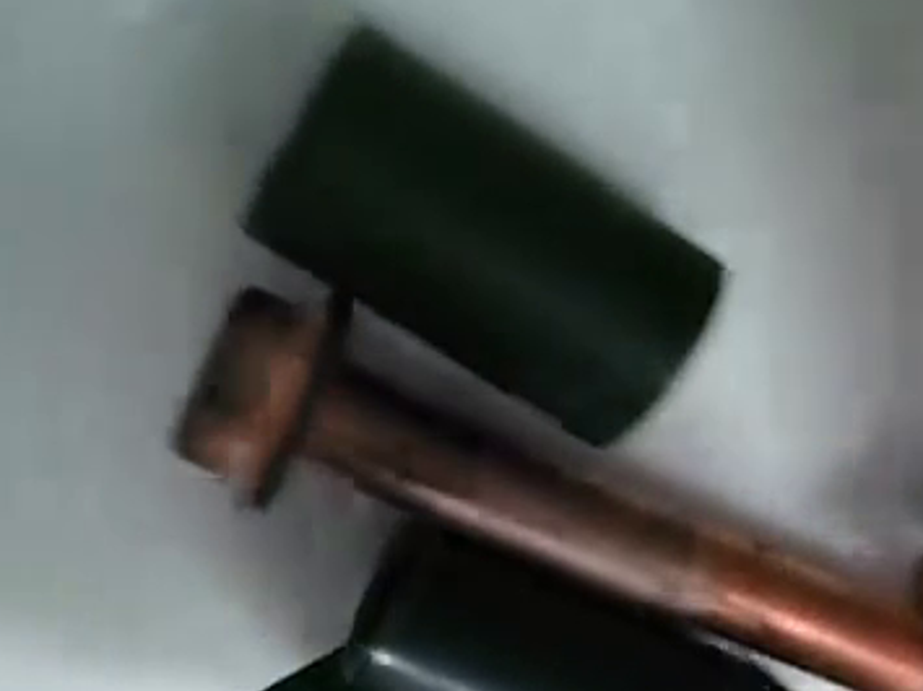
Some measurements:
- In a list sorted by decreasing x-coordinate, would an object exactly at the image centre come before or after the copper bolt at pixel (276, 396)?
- Before
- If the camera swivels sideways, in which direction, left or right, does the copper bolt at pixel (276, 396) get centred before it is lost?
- Left
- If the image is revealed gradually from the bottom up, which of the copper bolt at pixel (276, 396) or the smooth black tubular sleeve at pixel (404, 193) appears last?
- The smooth black tubular sleeve
